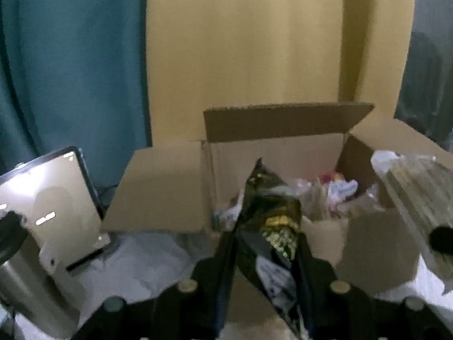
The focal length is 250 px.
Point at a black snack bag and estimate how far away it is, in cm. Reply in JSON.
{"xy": [266, 228], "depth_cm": 10.4}
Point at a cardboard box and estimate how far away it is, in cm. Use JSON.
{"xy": [172, 186], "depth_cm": 27.8}
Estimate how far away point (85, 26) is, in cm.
24.1
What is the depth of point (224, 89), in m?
0.356
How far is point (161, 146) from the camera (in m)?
0.380
